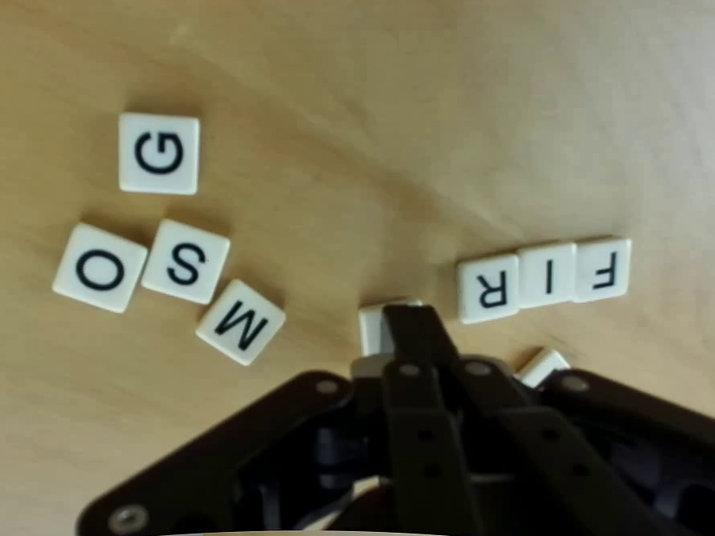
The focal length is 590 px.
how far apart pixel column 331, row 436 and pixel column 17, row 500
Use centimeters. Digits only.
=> 10.5
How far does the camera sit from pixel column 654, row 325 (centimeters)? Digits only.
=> 20.7
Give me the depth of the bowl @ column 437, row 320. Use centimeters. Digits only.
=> bowl not visible
